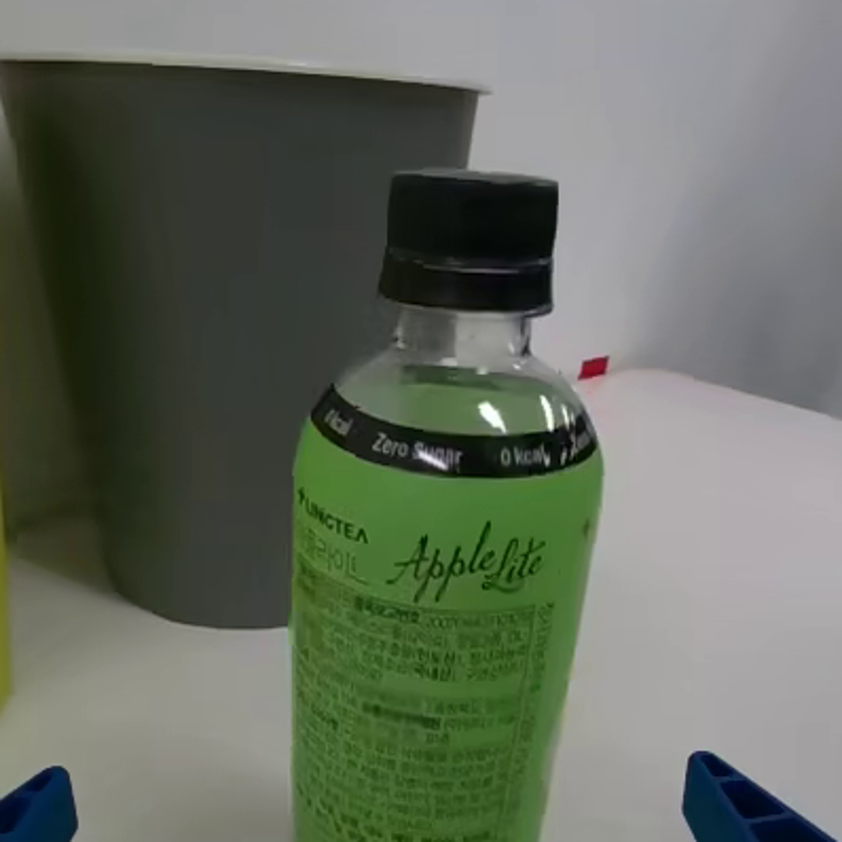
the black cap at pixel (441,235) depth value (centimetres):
14
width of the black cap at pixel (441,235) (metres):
0.03
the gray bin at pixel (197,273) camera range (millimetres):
304
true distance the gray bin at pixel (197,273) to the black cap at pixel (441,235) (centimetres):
19
